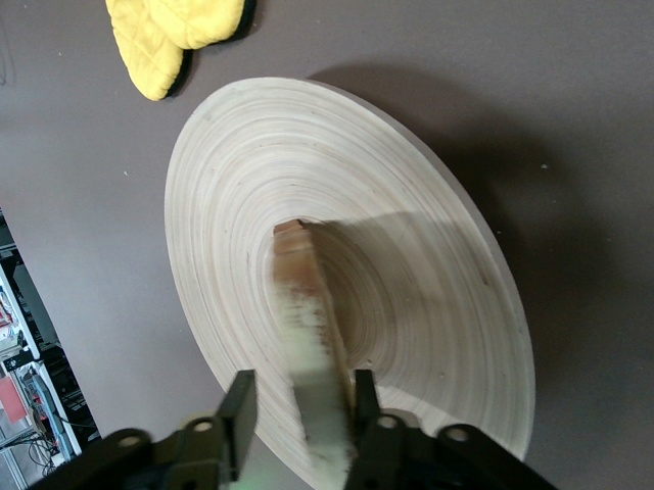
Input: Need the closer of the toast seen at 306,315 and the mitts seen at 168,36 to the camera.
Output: the toast
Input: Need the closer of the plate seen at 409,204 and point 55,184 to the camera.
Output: the plate seen at 409,204
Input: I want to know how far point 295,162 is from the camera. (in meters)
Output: 0.239 meters
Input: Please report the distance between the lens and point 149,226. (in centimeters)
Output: 47.4 centimeters
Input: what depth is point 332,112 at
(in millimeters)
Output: 197 millimeters
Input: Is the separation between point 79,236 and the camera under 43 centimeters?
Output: nope
